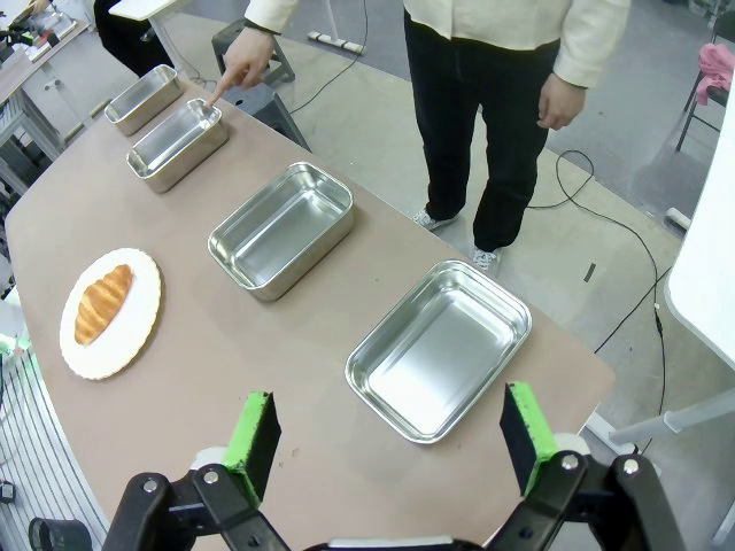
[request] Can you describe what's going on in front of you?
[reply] I'm looking down at a brown table with four metal trays in a row and a piece of bread on a white plate. A person in a cream top and black pants stands on the far side, with a finger pointing at one of the trays. Around the table there are cables on the floor, some stools and other white tables.
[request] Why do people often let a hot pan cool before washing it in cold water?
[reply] A sudden change in temperature can make the pan warp or crack.
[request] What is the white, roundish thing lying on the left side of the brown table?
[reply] A plate
[request] Note to self: check how much farther the point at (677, 247) is from the camera than the bread at (101, 302). [cm] Just the number.
[reply] 82.8
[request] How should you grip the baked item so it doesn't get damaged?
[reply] Close the gripper slowly around its middle and use only light force, since it could get squashed or flake.
